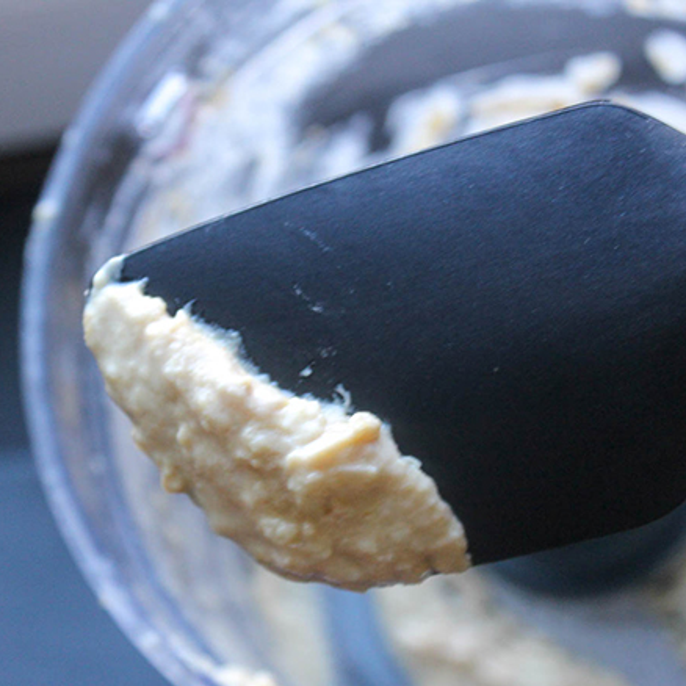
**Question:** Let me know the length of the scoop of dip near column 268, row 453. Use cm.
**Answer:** 5.5 centimetres

